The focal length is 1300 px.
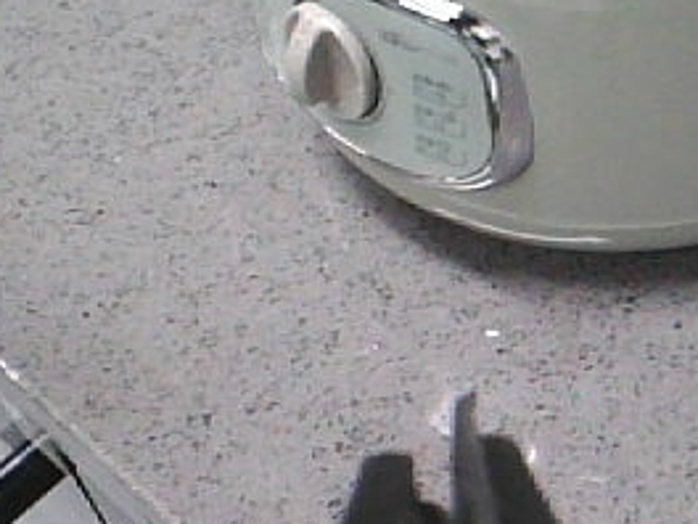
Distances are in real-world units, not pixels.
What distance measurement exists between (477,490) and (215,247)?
1.198 feet

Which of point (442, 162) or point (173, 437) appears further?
point (173, 437)

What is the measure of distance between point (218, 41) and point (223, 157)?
68mm

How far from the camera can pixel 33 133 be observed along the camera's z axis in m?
0.517

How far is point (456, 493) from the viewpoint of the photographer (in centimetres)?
10.3

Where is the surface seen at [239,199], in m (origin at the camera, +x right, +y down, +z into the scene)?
(-0.040, -0.023, 0.478)

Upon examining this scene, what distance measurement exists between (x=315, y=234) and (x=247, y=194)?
0.115 ft

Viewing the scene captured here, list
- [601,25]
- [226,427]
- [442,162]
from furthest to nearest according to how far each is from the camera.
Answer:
[226,427] > [442,162] > [601,25]

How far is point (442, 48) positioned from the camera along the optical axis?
0.355 meters

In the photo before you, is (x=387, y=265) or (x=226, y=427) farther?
(x=387, y=265)

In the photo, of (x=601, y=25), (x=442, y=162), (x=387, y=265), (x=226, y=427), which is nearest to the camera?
(x=601, y=25)

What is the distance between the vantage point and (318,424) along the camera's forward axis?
0.410 metres

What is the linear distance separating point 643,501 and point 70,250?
222 millimetres

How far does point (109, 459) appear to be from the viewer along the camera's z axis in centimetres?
41.6

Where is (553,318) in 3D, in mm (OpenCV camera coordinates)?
(67, 18, 422)

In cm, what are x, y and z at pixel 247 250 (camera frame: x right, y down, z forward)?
(-3.6, -0.4, 46.1)

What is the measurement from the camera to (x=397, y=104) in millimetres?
380

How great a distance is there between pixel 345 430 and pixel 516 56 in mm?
131

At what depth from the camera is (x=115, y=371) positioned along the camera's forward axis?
1.431 feet

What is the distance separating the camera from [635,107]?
356 mm

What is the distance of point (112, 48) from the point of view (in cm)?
54.4

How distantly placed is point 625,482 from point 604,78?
0.391 ft
